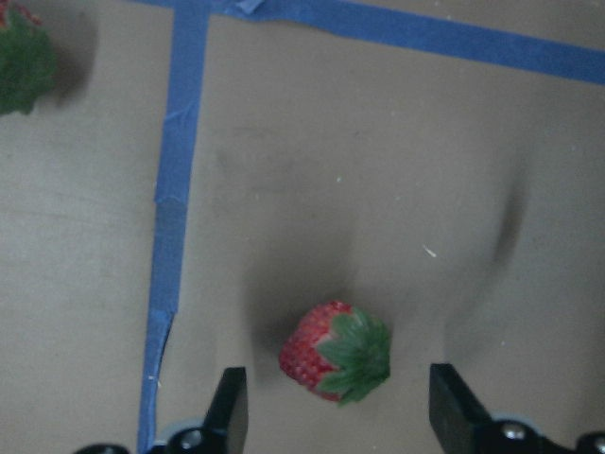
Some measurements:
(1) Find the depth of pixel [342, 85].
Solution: Pixel [342, 85] sits about 13.6 centimeters away.
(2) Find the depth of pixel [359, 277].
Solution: Pixel [359, 277] sits about 15.3 centimeters away.
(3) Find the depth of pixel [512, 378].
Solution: Pixel [512, 378] sits about 16.8 centimeters away.
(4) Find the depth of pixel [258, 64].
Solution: Pixel [258, 64] sits about 13.2 centimeters away.
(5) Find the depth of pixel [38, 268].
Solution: Pixel [38, 268] sits about 14.5 centimeters away.
